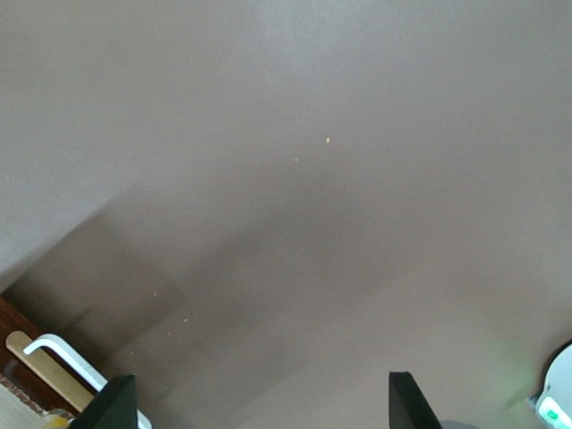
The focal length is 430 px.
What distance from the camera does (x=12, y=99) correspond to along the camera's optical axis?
51.4 centimetres

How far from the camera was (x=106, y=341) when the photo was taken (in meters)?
0.60

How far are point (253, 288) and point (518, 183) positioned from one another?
0.37 metres

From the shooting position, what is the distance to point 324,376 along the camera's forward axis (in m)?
0.62

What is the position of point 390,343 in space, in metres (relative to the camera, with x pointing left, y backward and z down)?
(-0.150, -0.608, 0.185)

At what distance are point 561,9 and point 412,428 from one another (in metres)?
0.55

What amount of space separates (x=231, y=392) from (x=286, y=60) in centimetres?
47.0

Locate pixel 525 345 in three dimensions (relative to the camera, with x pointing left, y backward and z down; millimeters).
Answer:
(-350, -611, 191)

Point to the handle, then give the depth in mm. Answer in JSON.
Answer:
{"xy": [67, 357], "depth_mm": 444}

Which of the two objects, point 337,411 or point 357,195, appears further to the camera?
point 337,411

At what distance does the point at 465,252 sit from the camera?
22.42 inches

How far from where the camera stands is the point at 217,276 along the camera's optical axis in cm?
57.8

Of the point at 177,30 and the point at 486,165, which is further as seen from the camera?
the point at 486,165

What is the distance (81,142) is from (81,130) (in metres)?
0.01

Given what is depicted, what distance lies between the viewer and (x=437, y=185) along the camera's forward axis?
21.42 inches

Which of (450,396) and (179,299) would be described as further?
(450,396)

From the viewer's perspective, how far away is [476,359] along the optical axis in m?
0.62

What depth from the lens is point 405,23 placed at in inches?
19.37
